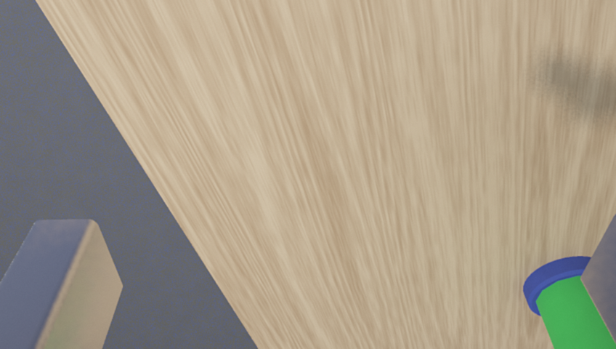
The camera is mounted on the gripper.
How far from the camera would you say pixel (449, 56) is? About 363 millimetres.
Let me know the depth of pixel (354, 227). About 485 millimetres.
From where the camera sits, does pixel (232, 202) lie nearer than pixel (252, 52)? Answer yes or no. No.
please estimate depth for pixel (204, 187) About 450 millimetres.
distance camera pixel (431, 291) About 554 millimetres.
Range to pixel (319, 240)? About 497 millimetres.
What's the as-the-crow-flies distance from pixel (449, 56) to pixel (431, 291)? About 293 millimetres.
